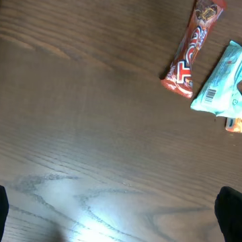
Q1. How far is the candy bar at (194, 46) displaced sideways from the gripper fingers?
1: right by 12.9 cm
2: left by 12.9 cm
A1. 1: right by 12.9 cm

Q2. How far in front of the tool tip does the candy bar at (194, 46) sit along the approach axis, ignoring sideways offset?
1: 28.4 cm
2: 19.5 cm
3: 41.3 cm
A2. 1: 28.4 cm

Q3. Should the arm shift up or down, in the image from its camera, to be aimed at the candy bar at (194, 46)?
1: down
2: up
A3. 2: up

